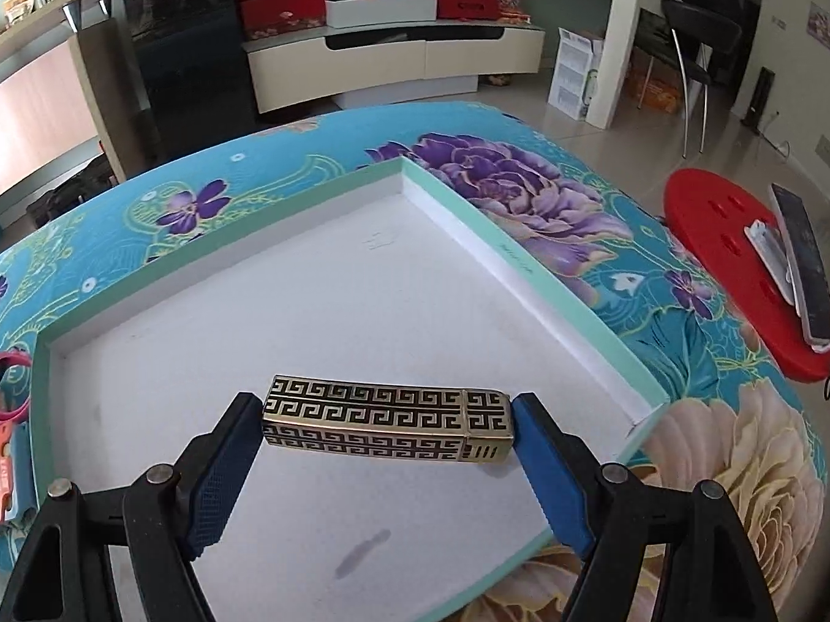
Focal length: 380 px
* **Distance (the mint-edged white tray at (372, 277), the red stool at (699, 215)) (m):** 0.339
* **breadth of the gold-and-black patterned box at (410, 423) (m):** 0.023
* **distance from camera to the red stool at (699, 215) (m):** 0.274
